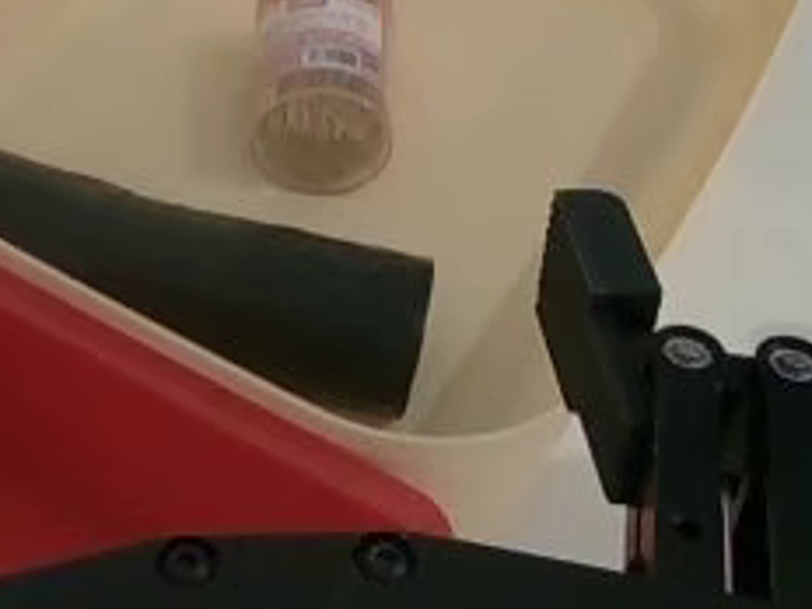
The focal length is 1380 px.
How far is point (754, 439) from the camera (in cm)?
14.6
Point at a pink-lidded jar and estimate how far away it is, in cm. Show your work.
Position in the image: (323, 138)
Endpoints: (257, 68), (386, 68)
Size in pixels = 386 - 257 = 129 px
True size ≈ 4.6 cm
Distance from the camera = focal length × true size / size in pixels = 1380 × 4.6 / 129 = 49.2 cm
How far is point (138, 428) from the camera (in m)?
0.33
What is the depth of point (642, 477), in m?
0.15
